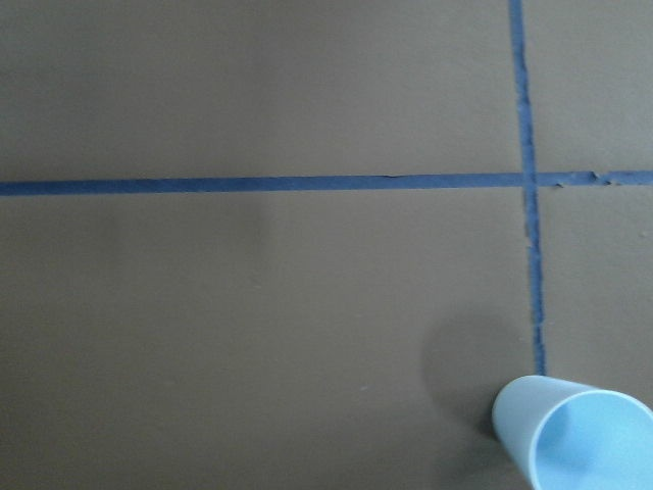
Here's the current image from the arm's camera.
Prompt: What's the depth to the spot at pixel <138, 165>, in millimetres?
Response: 328 mm.

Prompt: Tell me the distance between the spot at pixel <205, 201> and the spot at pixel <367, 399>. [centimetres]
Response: 17.7 cm.

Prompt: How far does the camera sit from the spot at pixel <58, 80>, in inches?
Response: 13.0 in.

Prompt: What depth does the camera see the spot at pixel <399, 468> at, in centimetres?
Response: 32.5 cm.

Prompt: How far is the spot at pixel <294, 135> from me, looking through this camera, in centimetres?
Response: 33.4 cm.

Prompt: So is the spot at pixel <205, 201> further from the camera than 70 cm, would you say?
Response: No.

